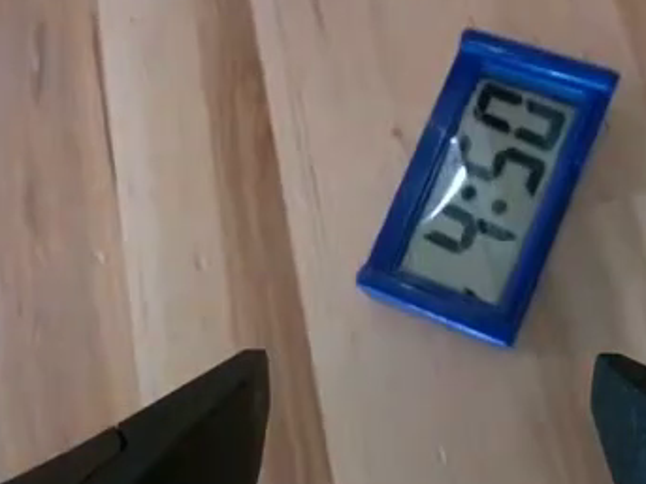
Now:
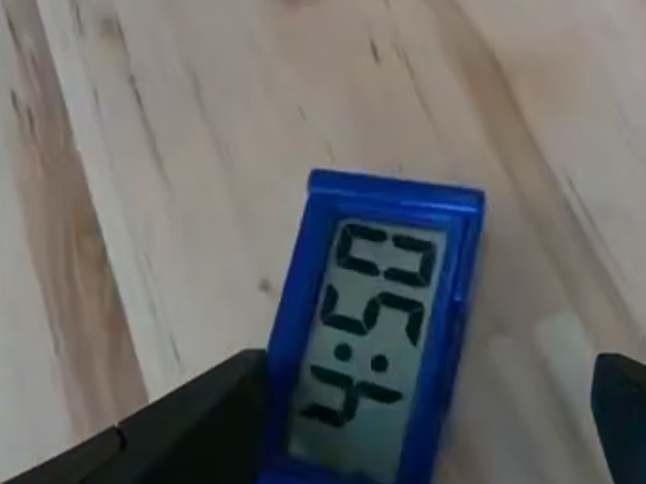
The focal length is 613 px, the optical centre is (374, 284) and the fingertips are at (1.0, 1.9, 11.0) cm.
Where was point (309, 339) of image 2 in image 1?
[437, 179]
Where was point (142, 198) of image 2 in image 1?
[300, 44]
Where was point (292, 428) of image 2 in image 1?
[414, 248]
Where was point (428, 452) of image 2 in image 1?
[528, 287]
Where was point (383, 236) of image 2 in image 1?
[518, 99]
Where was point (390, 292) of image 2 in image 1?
[518, 149]
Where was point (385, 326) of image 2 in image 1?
[508, 177]
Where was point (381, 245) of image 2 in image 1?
[515, 107]
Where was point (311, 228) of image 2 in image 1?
[456, 81]
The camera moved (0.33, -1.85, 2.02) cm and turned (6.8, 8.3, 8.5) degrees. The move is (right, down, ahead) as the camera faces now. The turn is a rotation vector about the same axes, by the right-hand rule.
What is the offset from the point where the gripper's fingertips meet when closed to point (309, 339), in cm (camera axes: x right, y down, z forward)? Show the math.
Match in image 1: (437, 179)
Lens distortion: small
Corrected for the turn = (437, 179) rotated by (-6.8, -8.3, -8.5) degrees = (337, 251)
Disparity in y = 251 − 339 = -88 px
Pixels from centre = 251 − 284 = -33 px
Depth = (focal length × move down − pixels from centre × move ahead) / disparity = (613 × (-1.85) − (-33) × 2.02) / (-88) = (-1134.05 − (-66.66)) / (-88) = -1067.39 / (-88) = 12.1 cm
Right of the camera = (x − centre x) × depth / focal length = (309 − 374) × 12.1 / 613 = -1.3 cm
Down from the camera = (y − centre y) × depth / focal length = (339 − 284) × 12.1 / 613 = 1.1 cm
Offset = (right, down, depth) − fingertips = (-1.3, 1.1, 12.1) − (1.0, 1.9, 11.0) = (-2.3, -0.8, 1.1) cm
Between the fingers? maybe
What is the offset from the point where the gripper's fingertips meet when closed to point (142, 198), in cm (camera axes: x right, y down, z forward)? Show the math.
Match in image 1: (300, 44)
Lens distortion: small
Corrected for the turn = (300, 44) rotated by (-6.8, -8.3, -8.5) degrees = (183, 138)
Disparity in y = 138 − 198 = -60 px
Pixels from centre = 138 − 284 = -146 px
Depth = (focal length × move down − pixels from centre × move ahead) / disparity = (613 × (-1.85) − (-146) × 2.02) / (-60) = (-1134.05 − (-294.92)) / (-60) = -839.13 / (-60) = 14.0 cm
Right of the camera = (x − centre x) × depth / focal length = (142 − 374) × 14.0 / 613 = -5.3 cm
Down from the camera = (y − centre y) × depth / focal length = (198 − 284) × 14.0 / 613 = -2.0 cm
Offset = (right, down, depth) − fingertips = (-5.3, -2.0, 14.0) − (1.0, 1.9, 11.0) = (-6.3, -3.9, 3.0) cm
Between the fingers? no
